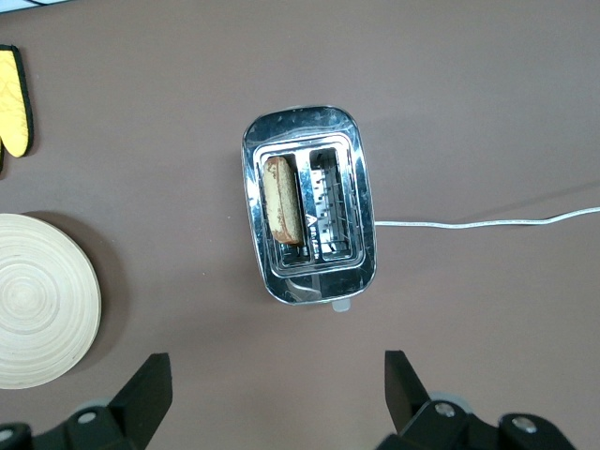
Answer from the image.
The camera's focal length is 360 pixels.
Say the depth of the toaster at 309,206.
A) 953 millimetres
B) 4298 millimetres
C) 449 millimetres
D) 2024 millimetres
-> C)
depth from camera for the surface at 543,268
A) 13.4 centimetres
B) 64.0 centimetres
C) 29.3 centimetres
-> B)
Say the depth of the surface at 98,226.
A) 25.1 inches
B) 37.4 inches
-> A)
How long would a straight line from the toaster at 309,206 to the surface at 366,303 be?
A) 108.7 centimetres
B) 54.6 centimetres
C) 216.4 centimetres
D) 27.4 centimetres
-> D)
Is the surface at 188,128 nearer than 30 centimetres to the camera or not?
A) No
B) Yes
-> A)
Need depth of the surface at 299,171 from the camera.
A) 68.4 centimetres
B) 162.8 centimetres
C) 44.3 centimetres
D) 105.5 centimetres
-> C)
